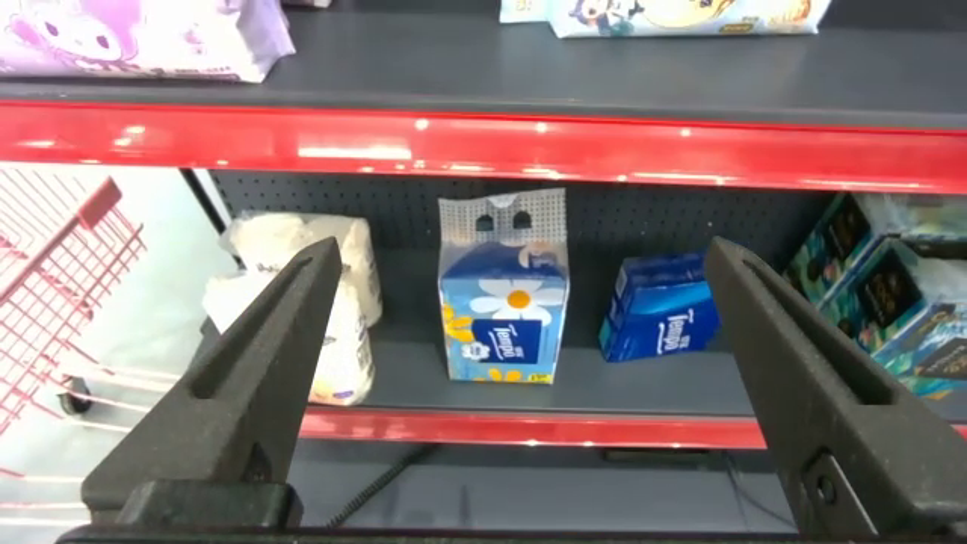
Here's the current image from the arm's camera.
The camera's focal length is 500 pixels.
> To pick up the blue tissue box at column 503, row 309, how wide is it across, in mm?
Approximately 131mm.
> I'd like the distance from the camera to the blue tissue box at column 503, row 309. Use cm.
Approximately 53.1cm.
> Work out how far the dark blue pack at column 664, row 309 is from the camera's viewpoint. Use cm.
Approximately 58.3cm.
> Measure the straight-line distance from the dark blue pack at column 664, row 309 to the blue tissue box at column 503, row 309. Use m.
Approximately 0.196m.
